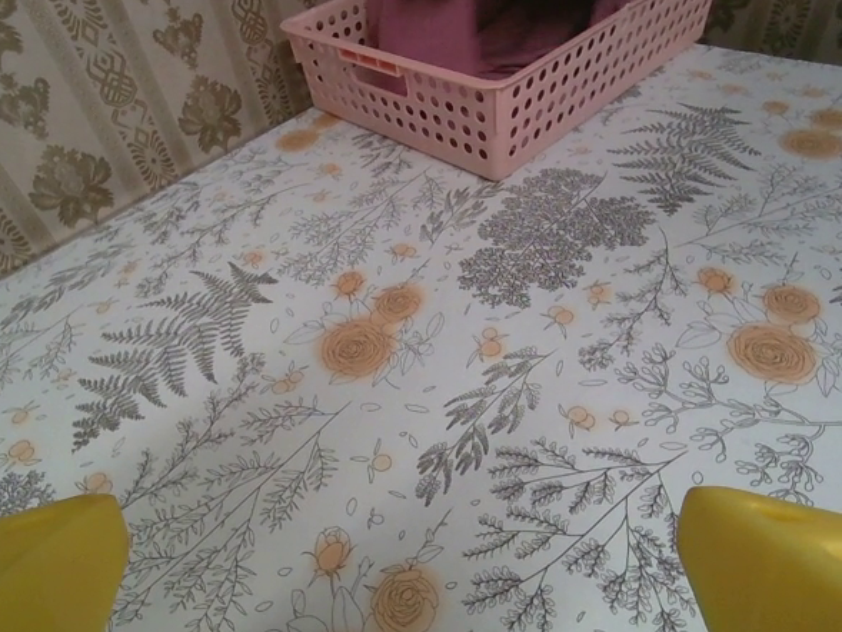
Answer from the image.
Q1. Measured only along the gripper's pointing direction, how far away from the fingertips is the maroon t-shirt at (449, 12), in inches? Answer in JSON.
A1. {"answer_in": 17.0}

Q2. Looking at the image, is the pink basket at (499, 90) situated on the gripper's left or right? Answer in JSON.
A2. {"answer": "right"}

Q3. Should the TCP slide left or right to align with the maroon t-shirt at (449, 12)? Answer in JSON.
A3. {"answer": "right"}

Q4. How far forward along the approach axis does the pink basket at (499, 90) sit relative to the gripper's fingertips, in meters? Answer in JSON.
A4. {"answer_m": 0.317}

